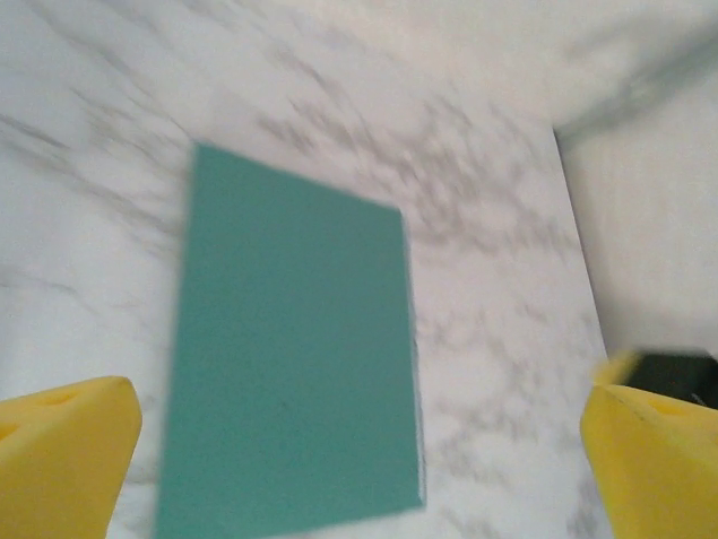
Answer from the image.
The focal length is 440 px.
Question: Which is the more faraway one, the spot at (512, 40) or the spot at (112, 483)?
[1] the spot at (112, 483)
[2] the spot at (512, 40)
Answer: [2] the spot at (512, 40)

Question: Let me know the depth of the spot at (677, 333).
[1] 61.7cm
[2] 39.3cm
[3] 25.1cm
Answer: [1] 61.7cm

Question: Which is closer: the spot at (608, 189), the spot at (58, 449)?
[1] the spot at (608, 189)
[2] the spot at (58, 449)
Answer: [2] the spot at (58, 449)

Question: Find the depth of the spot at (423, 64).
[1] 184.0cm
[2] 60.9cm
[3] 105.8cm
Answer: [2] 60.9cm

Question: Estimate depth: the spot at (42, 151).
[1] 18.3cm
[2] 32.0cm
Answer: [2] 32.0cm

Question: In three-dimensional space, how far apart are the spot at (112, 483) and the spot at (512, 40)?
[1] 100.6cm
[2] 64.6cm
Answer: [2] 64.6cm

